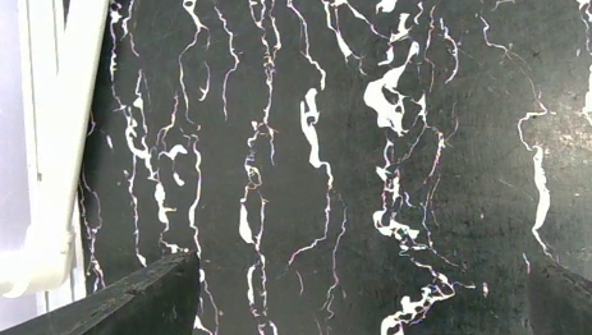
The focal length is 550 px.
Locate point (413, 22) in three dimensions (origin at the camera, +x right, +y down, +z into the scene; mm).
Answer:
(74, -91, 345)

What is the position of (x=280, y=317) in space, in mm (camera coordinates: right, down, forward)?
(-9, 103, 378)

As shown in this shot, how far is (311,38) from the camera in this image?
376mm

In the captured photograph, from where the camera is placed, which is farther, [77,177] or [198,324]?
[77,177]

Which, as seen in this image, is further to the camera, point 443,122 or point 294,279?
point 294,279

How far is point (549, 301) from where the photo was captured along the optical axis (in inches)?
4.85

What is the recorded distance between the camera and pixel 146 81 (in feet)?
1.422

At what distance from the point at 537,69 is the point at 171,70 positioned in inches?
10.09

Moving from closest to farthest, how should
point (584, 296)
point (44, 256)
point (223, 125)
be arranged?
1. point (584, 296)
2. point (223, 125)
3. point (44, 256)

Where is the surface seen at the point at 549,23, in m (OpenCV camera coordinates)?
(0.147, -0.084, 0.309)

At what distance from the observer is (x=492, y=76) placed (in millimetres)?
322

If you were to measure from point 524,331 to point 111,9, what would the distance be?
1.237 feet

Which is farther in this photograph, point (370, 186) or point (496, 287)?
point (370, 186)

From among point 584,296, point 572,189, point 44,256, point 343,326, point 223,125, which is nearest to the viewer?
point 584,296

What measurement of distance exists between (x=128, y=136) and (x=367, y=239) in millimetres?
204

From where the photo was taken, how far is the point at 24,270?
0.417 meters

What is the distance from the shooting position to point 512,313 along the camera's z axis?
31.1 centimetres

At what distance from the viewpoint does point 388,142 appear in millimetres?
349

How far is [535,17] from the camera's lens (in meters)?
0.313

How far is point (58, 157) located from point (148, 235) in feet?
0.300

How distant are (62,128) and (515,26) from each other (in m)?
0.332

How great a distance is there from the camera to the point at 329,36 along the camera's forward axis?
37.0cm

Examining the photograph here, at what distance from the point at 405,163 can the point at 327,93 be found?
0.231 ft
